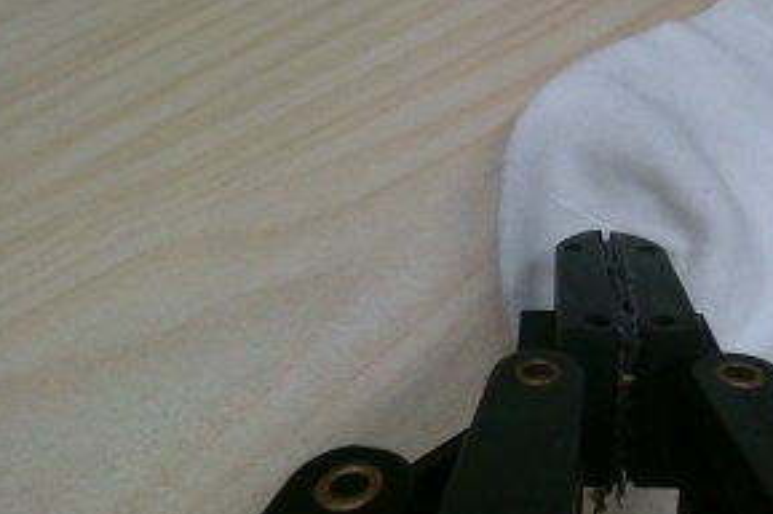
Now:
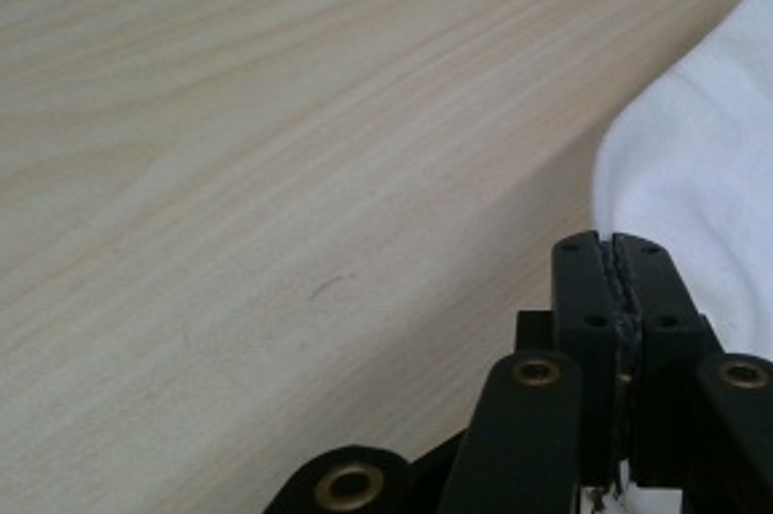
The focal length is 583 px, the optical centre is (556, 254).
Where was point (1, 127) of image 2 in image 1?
[167, 256]
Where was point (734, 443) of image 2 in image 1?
on the gripper
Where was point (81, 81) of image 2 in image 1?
[256, 187]
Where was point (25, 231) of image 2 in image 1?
[194, 411]
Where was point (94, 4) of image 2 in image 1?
[270, 80]
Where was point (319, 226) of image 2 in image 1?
hidden
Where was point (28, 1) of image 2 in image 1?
[198, 82]
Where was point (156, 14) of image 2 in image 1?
[339, 89]
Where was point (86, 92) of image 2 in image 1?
[263, 201]
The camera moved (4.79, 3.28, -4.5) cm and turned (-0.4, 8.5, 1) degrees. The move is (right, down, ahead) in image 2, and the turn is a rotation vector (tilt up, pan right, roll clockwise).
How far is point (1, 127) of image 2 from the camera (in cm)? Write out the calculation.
Match in image 1: (167, 256)
Lens distortion: small
Without the rotation = (167, 256) rotated by (0.4, -8.5, -1) degrees = (27, 260)
Shift in y = 260 - 127 = 133 px
Pixels from centre = 260 - 254 = 6 px
Depth = (focal length * move down - pixels from centre * move ahead) / shift = (583 * 3.28 - 6 * (-4.5)) / 133 = (1912.24 - (-27)) / 133 = 1939.24 / 133 = 14.6 cm
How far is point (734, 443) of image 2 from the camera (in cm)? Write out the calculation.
Match in image 1: it moves with the camera, so can't triangulate
Estimated depth ≈ 5.8 cm
